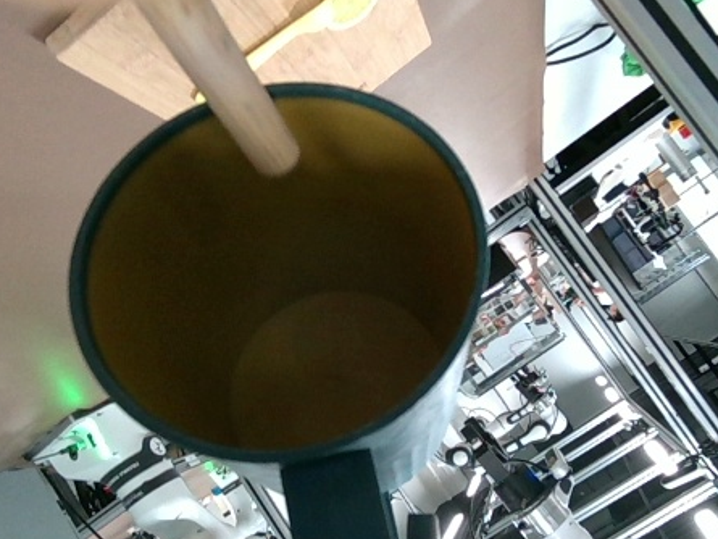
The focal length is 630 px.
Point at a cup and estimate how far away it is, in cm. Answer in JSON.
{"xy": [278, 323], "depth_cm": 20.9}
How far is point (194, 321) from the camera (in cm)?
17.4
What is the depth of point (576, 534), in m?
1.047
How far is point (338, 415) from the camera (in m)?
0.201
